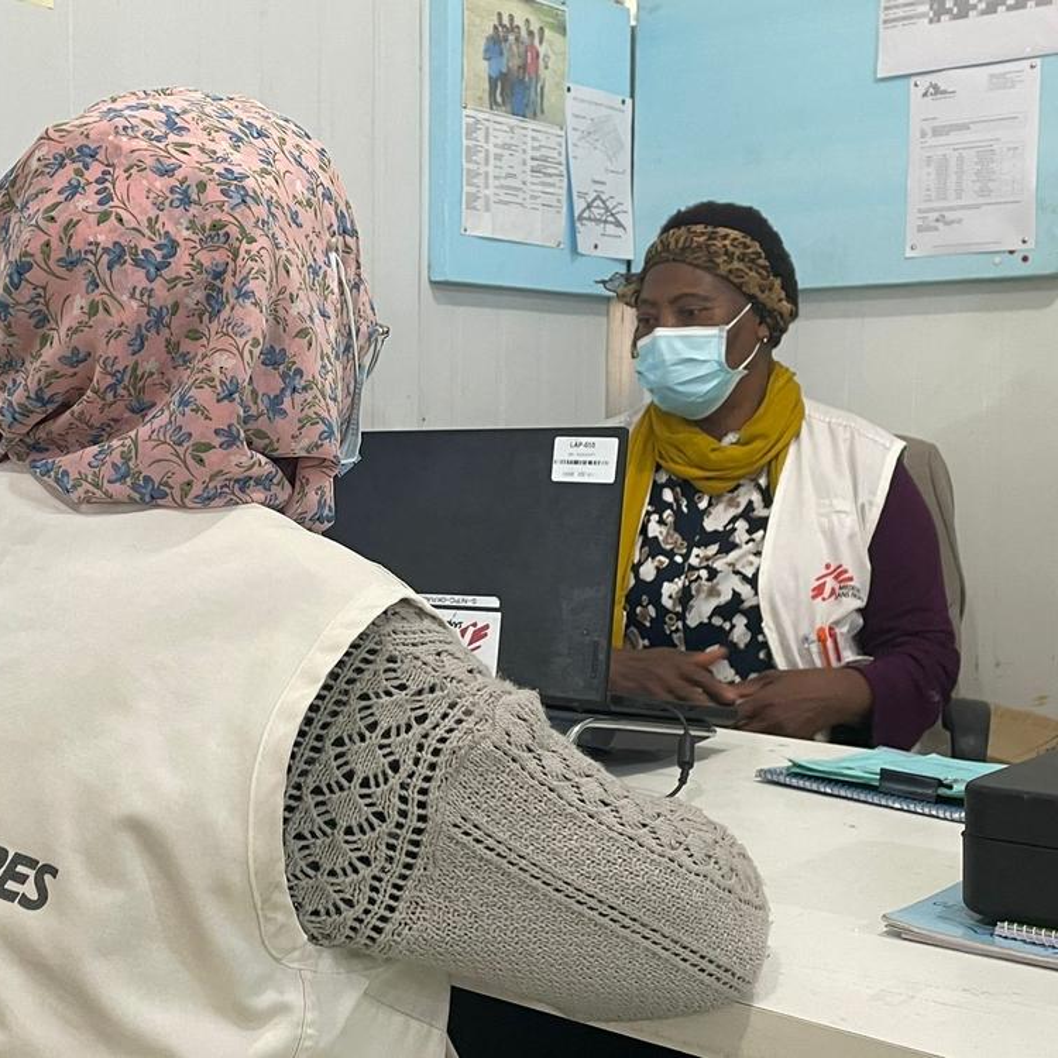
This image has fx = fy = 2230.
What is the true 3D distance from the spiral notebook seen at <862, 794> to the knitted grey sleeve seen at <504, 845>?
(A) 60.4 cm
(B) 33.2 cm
A

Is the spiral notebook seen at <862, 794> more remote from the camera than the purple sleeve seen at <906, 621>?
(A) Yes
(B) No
B

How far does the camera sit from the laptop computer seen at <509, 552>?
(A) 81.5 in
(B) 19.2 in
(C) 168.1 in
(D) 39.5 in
A

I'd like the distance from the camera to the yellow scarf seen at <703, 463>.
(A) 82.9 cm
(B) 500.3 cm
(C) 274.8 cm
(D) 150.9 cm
C

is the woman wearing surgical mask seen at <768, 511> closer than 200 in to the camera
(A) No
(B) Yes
B

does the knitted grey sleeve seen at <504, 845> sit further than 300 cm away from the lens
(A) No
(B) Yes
A

